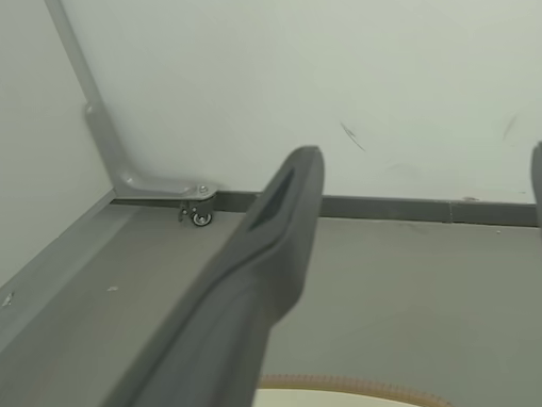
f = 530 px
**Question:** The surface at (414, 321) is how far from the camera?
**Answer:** 775 millimetres.

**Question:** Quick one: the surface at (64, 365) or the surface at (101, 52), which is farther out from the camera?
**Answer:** The surface at (101, 52).

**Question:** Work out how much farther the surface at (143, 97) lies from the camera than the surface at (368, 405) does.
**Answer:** 529 millimetres.

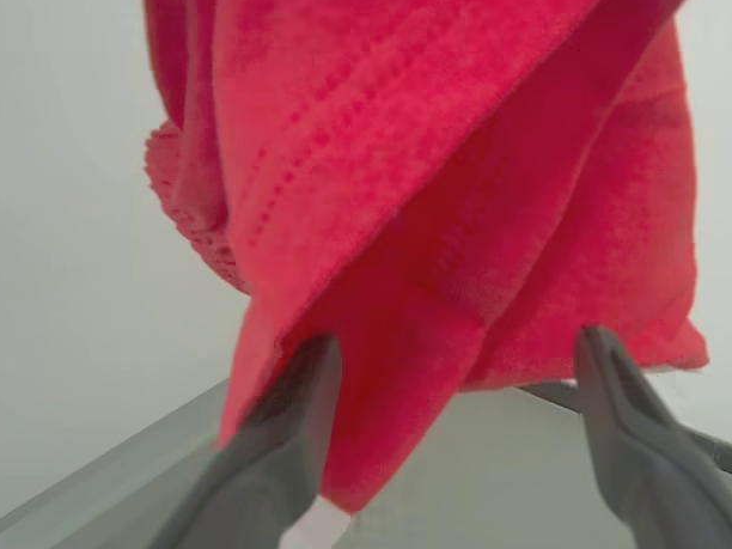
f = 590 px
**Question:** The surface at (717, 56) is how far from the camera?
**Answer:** 601 millimetres.

